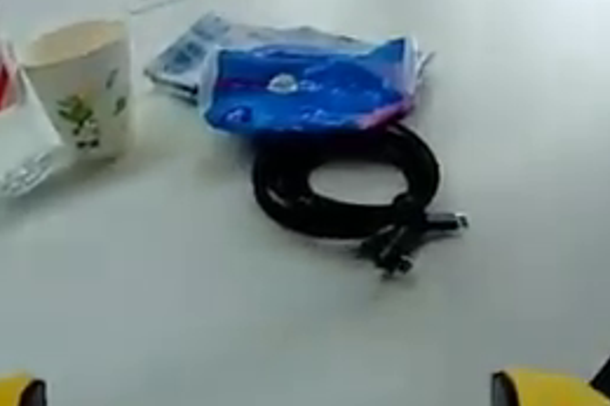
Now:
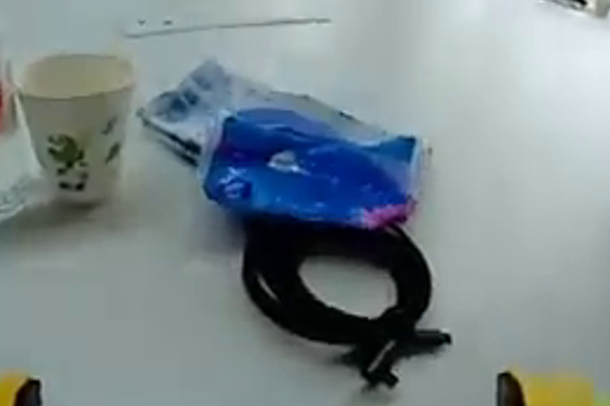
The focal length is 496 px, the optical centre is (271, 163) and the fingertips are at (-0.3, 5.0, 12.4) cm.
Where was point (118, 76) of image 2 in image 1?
[109, 32]
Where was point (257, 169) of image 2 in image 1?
[257, 95]
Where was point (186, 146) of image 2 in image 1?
[192, 91]
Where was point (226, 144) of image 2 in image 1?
[224, 77]
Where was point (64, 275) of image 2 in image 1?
[88, 224]
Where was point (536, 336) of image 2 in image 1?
[558, 205]
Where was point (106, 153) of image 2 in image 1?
[113, 107]
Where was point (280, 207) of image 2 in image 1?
[281, 124]
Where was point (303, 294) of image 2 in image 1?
[313, 198]
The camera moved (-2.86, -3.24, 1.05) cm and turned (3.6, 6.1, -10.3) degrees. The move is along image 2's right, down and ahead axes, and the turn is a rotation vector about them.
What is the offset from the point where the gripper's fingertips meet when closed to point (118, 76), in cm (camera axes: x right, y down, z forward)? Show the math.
Same point in image 1: (109, 32)
Lens distortion: too large to triangulate
Depth by eye: about 29.9 cm
Right of the camera: about -9.6 cm
Down from the camera: about -5.5 cm
Offset = (right, down, depth) - fingertips = (-9.6, -5.5, 29.9) - (-0.3, 5.0, 12.4) = (-9.3, -10.5, 17.5) cm
Is that point where the fingertips would close? no
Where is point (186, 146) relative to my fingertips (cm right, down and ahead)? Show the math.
Same point in image 1: (192, 91)
Lens distortion: small
Corrected for the turn = (192, 91) rotated by (-3.6, -6.1, 10.3) degrees = (150, 103)
Parallax in y = 103 - 146 = -43 px
Pixels from centre = 103 - 163 = -60 px
Depth = (focal length * move down - pixels from centre * move ahead) / parallax = (496 * (-3.24) - (-60) * 1.05) / (-43) = (-1607.04 - (-63)) / (-43) = -1544.04 / (-43) = 35.9 cm
Right of the camera = (x - centre x) * depth / focal length = (186 - 271) * 35.9 / 496 = -6.2 cm
Down from the camera = (y - centre y) * depth / focal length = (146 - 163) * 35.9 / 496 = -1.2 cm
Offset = (right, down, depth) - fingertips = (-6.2, -1.2, 35.9) - (-0.3, 5.0, 12.4) = (-5.9, -6.2, 23.5) cm
Is that point where the fingertips would close? no
